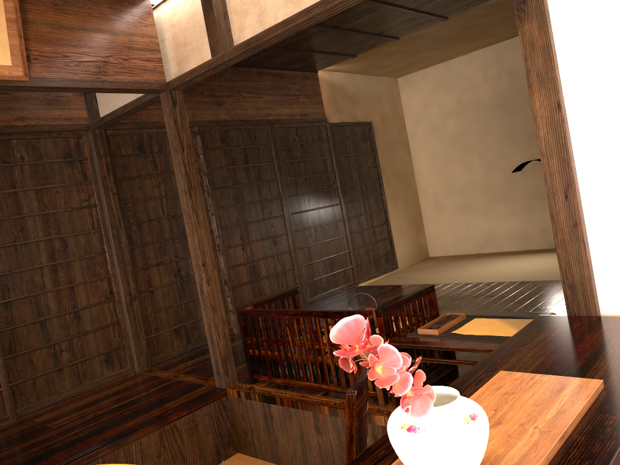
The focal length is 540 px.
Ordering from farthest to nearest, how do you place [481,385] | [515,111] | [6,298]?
[515,111]
[6,298]
[481,385]

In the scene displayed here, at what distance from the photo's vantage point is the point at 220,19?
3100 mm

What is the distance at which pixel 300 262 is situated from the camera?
586cm

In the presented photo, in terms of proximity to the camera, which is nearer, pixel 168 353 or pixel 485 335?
pixel 485 335

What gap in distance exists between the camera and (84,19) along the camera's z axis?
124 inches

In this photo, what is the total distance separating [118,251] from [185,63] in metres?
1.71

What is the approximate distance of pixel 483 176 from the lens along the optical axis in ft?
23.3

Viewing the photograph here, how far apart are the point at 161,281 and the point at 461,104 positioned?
463cm

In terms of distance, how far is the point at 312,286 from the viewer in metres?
5.94

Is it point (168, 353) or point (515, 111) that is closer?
point (168, 353)

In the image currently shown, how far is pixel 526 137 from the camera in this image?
6.66m

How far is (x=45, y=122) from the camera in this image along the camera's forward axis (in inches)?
159

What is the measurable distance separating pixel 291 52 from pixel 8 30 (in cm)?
301

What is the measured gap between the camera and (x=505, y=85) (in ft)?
22.1

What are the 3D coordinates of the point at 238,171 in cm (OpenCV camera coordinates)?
(-71, -46, 537)

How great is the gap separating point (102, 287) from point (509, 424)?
3738 mm

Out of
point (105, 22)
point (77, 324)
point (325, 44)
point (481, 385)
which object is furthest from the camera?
point (325, 44)

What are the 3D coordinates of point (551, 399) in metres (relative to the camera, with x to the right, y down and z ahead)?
(0.58, 0.44, 1.29)

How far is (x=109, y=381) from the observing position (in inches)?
166

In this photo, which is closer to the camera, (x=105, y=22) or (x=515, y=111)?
(x=105, y=22)

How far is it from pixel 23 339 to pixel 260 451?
189 centimetres

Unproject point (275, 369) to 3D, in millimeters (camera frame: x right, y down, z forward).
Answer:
(-215, 961, 3379)

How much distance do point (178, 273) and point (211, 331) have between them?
136 centimetres
